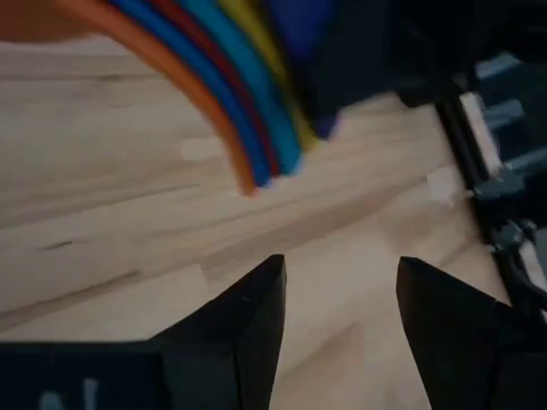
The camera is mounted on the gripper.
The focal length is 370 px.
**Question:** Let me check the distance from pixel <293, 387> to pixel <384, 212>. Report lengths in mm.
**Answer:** Approx. 268 mm

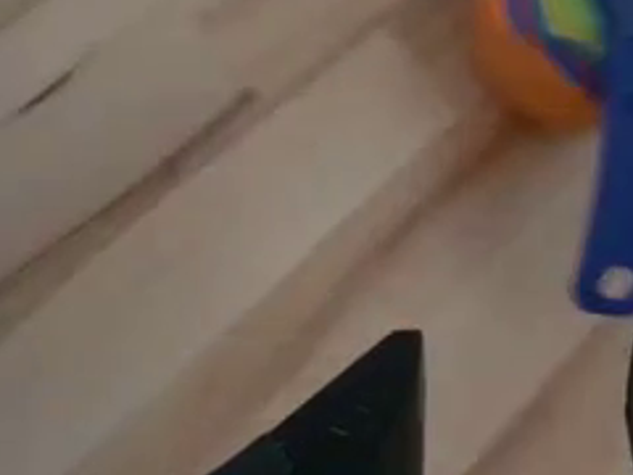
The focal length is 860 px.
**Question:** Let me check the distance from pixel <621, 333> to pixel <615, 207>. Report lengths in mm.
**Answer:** Approx. 76 mm

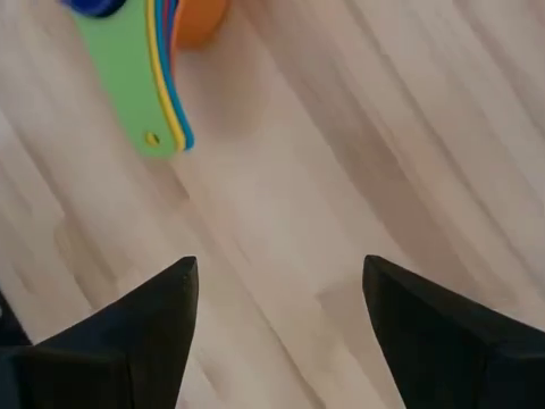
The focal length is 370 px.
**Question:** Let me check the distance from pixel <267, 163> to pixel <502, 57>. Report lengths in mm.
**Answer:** Approx. 136 mm

